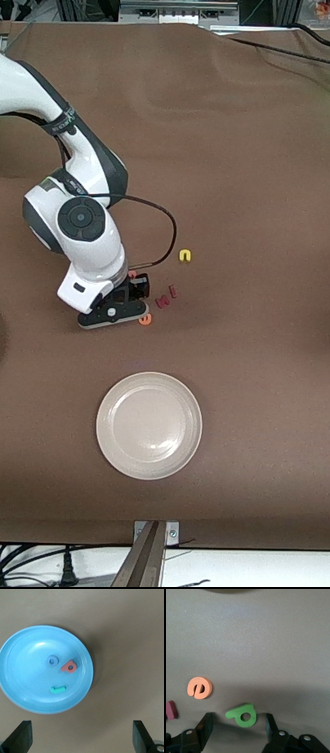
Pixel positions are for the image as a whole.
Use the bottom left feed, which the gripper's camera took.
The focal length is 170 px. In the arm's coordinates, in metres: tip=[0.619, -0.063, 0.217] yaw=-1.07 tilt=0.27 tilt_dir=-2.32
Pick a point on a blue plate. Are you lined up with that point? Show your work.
Blue plate: pixel (22, 688)
Where the gripper would land: (80, 654)
Gap right in the picture ≈ -0.130 m
Gap up in the picture ≈ -0.071 m
Picture right, in the arm's axes = (cos(yaw), sin(yaw)) = (cos(-1.07), sin(-1.07)) = (0.480, -0.877)
Picture up, in the arm's axes = (-sin(yaw), cos(yaw)) = (0.877, 0.480)
Move = gap right × picture right + gap up × picture up = -0.130 × (0.480, -0.877) + (-0.071) × (0.877, 0.480) = (-0.125, 0.080) m
Target = tip + move = (0.619, -0.063) + (-0.125, 0.080) = (0.494, 0.017) m
Distance to move = √((-0.125)² + 0.080²) = 0.148 m
Lined up (within 0.02 m)? 0.148 ≥ 0.02, so no
